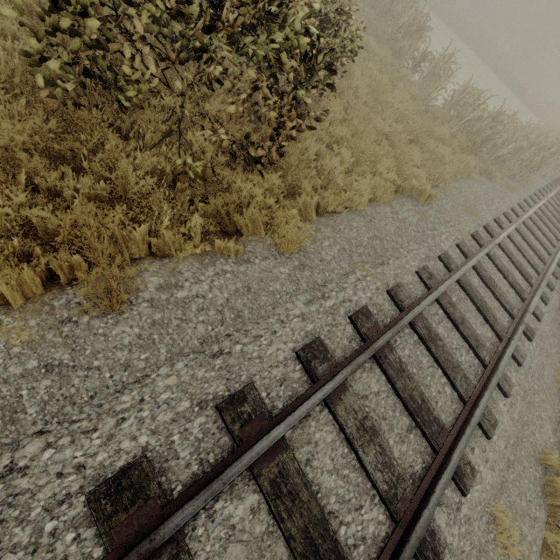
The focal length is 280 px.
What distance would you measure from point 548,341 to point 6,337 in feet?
31.3

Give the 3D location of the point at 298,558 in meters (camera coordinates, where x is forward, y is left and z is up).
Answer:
(2.29, -0.15, -2.28)

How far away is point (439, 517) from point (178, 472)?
293cm

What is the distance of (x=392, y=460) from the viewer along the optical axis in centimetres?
309

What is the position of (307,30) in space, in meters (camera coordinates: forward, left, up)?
(3.02, -0.30, 2.69)

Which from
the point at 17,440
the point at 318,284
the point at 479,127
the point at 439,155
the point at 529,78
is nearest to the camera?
the point at 17,440

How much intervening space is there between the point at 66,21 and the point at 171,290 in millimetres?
2838

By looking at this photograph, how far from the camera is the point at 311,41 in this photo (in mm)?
3203

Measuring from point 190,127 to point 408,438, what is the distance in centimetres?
541

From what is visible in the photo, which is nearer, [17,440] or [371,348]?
[17,440]

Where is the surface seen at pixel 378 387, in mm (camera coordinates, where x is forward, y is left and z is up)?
(3523, -1239, -1349)

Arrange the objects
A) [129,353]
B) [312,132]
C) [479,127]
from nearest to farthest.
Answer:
[129,353] < [312,132] < [479,127]

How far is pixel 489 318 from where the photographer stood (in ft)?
17.8

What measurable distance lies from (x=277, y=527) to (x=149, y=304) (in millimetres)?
2318

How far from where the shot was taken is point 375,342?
11.6 feet

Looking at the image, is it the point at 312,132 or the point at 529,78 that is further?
the point at 529,78

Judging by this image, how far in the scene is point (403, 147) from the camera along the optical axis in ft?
27.8

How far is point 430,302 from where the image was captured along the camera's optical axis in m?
4.46

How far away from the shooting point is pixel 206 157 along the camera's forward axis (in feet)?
14.7

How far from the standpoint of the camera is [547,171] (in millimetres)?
15117

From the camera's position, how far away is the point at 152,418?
7.62 feet

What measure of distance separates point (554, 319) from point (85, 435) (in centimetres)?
991
